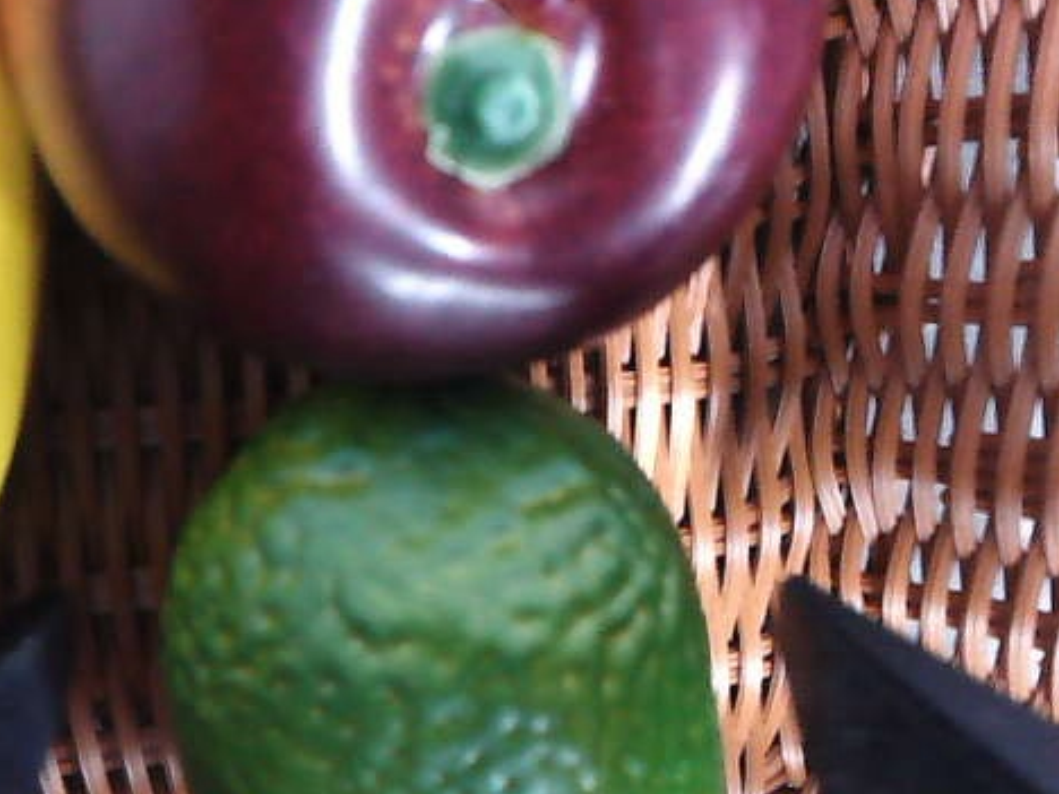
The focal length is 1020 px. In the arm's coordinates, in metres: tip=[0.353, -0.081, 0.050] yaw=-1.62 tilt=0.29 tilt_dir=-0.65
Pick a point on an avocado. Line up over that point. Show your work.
Avocado: at (449, 657)
Going straight down, the gripper lands at: (436, 609)
Offset right in the image: about -0.005 m
Offset up in the image: about 0.009 m (measured in the arm's xy plane; from this camera angle, the point appears below the landing spot)
Image right, in the arm's axes = (cos(yaw), sin(yaw)) = (cos(-1.62), sin(-1.62)) = (-0.049, -0.999)
Image up, in the arm's axes = (-sin(yaw), cos(yaw)) = (0.999, -0.049)
Move = offset right * image right + offset up * image up = -0.005 * (-0.049, -0.999) + 0.009 * (0.999, -0.049) = (0.009, 0.005) m
New position = tip + move = (0.353, -0.081) + (0.009, 0.005) = (0.362, -0.076) m
Distance to move = sqrt(0.009^2 + 0.005^2) = 0.010 m
Lined up before moving (within 0.02 m)? 0.010 < 0.02, so yes
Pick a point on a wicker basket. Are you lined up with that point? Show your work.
Wicker basket: at (956, 272)
Going straight down, the gripper lands at: (436, 609)
Offset right in the image: about 0.067 m
Offset up in the image: about 0.039 m
Image right, in the arm's axes = (cos(yaw), sin(yaw)) = (cos(-1.62), sin(-1.62)) = (-0.049, -0.999)
Image up, in the arm's axes = (-sin(yaw), cos(yaw)) = (0.999, -0.049)
Move = offset right * image right + offset up * image up = 0.067 * (-0.049, -0.999) + 0.039 * (0.999, -0.049) = (0.036, -0.069) m
New position = tip + move = (0.353, -0.081) + (0.036, -0.069) = (0.389, -0.150) m
Distance to move = sqrt(0.036^2 + (-0.069)^2) = 0.078 m
Lined up (within 0.02 m)? 0.078 >= 0.02, so no
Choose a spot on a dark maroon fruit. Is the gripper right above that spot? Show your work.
Dark maroon fruit: at (435, 71)
Going straight down, the gripper lands at: (436, 609)
Offset right in the image: about -0.007 m
Offset up in the image: about 0.057 m
Image right, in the arm's axes = (cos(yaw), sin(yaw)) = (cos(-1.62), sin(-1.62)) = (-0.049, -0.999)
Image up, in the arm's axes = (-sin(yaw), cos(yaw)) = (0.999, -0.049)
Move = offset right * image right + offset up * image up = -0.007 * (-0.049, -0.999) + 0.057 * (0.999, -0.049) = (0.057, 0.004) m
New position = tip + move = (0.353, -0.081) + (0.057, 0.004) = (0.410, -0.077) m
Distance to move = sqrt(0.057^2 + 0.004^2) = 0.057 m
Lined up (within 0.02 m)? 0.057 >= 0.02, so no
